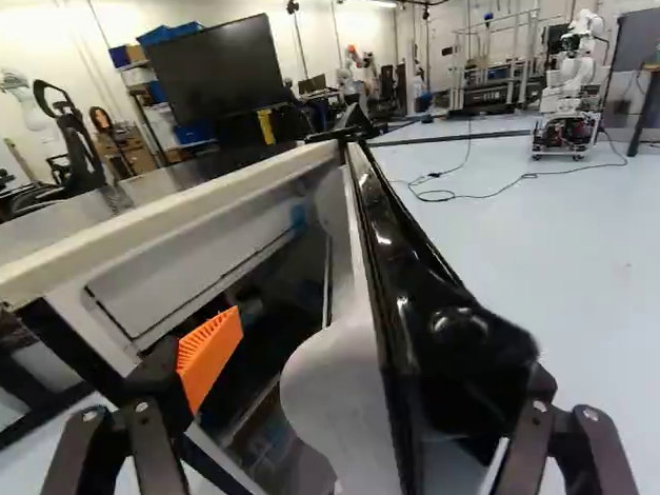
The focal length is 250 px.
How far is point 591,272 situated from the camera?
107.4 cm

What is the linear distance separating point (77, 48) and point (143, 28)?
1.045 metres

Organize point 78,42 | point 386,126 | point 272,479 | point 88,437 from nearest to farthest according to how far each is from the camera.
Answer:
point 88,437 < point 272,479 < point 78,42 < point 386,126

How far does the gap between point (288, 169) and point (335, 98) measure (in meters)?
7.132

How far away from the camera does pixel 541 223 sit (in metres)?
1.504

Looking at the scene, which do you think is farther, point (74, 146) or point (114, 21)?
point (114, 21)

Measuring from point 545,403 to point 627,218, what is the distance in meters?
2.109

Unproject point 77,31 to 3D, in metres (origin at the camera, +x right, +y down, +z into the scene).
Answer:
(-3.356, -2.876, 3.378)

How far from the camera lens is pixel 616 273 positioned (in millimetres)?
1035

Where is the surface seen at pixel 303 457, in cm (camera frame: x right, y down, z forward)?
(-4.8, 38.1, 43.6)

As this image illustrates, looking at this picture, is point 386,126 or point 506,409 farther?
point 386,126

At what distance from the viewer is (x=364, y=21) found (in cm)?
709.0

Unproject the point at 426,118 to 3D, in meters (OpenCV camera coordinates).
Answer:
(2.394, -3.161, 6.212)

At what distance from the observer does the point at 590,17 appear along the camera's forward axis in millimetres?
1868

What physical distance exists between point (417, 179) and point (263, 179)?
2.683m

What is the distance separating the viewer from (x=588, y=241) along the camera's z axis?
1265 millimetres

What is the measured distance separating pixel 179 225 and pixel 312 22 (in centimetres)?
790.0

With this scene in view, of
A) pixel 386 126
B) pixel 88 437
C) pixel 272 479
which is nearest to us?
pixel 88 437

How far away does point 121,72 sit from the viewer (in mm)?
2927

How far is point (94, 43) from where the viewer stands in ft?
11.542

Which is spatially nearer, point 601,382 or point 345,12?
point 601,382

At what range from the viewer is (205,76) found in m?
2.672

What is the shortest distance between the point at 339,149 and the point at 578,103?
9.622ft
